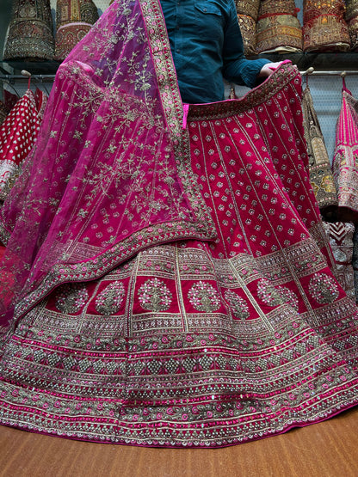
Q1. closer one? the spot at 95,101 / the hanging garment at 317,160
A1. spot at 95,101

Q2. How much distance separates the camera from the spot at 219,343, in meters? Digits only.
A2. 1.76

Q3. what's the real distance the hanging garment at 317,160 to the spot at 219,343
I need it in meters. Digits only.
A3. 1.79

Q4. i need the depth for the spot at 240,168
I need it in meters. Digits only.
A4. 2.15

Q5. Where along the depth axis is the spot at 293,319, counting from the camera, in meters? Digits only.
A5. 1.88

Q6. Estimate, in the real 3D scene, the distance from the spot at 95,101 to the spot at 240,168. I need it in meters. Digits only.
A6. 0.57

